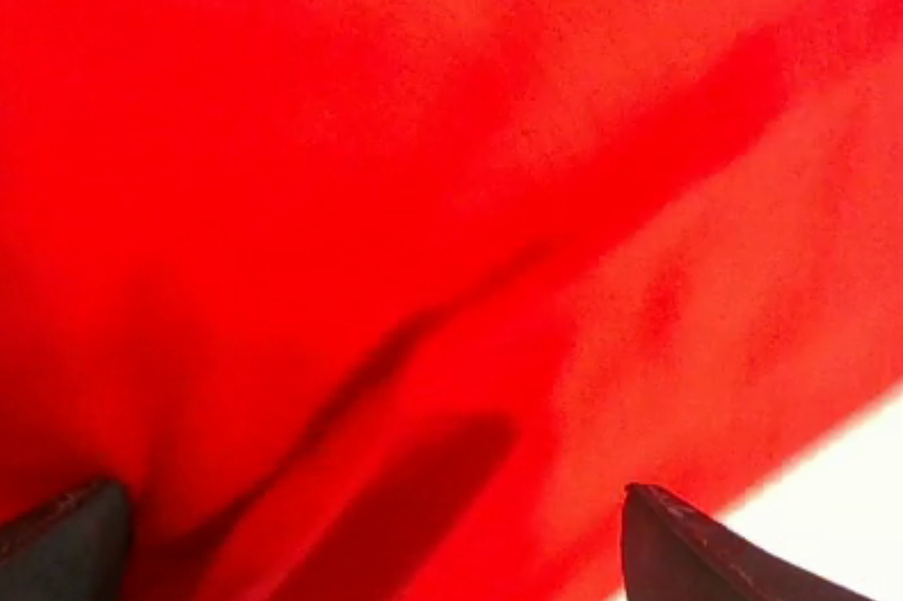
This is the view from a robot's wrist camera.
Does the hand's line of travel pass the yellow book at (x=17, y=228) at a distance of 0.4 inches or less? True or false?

I can't find the yellow book in this picture.

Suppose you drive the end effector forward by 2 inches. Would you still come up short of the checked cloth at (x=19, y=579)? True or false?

I don't see a checked cloth.

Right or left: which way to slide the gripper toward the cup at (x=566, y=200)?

I can't spot any cup.

does the tool need to go right to center on the cloth at (x=440, y=302)
True or false?

true

